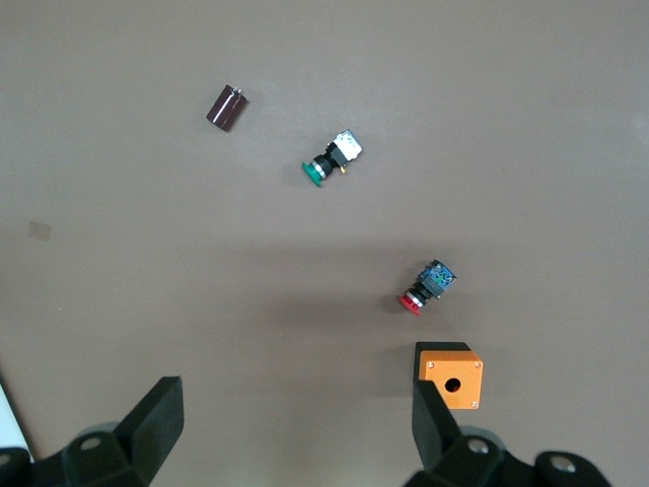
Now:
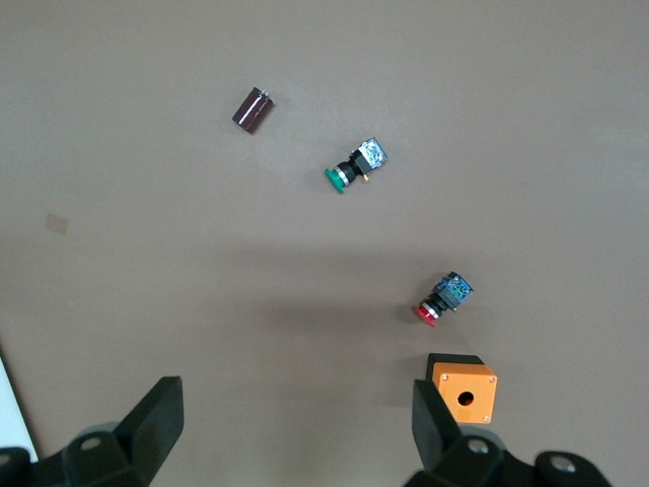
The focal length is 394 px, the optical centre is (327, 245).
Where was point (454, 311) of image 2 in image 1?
[438, 299]
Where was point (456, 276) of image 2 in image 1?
[439, 264]
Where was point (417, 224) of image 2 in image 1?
[397, 214]
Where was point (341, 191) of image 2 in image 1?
[319, 184]
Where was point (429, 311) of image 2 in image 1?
[413, 301]
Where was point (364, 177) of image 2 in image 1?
[341, 169]
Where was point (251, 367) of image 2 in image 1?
[241, 364]
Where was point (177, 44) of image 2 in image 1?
[148, 45]
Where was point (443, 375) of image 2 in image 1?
[429, 363]
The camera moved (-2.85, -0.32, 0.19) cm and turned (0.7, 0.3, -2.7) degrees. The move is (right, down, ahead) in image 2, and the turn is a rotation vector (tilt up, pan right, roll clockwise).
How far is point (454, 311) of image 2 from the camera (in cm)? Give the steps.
Same point in image 1: (438, 299)
Lens distortion: small
With the camera's turn undone = (438, 299) rotated by (-0.7, -0.3, 2.7) degrees = (433, 309)
Shift in x = 433 - 454 = -21 px
Pixels from centre = 433 - 327 = 106 px
Depth = (focal length * move right - pixels from centre * move ahead) / shift = (394 * (-2.85) - 106 * 0.19) / (-21) = (-1122.9 - 20.14) / (-21) = -1143.04 / (-21) = 54.4 cm
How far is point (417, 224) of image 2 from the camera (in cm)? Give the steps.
Same point in image 1: (397, 214)
Lens distortion: small
With the camera's turn undone = (397, 214) rotated by (-0.7, -0.3, 2.7) degrees = (396, 222)
Shift in x = 396 - 417 = -21 px
Pixels from centre = 396 - 327 = 69 px
Depth = (focal length * move right - pixels from centre * move ahead) / shift = (394 * (-2.85) - 69 * 0.19) / (-21) = (-1122.9 - 13.11) / (-21) = -1136.01 / (-21) = 54.1 cm
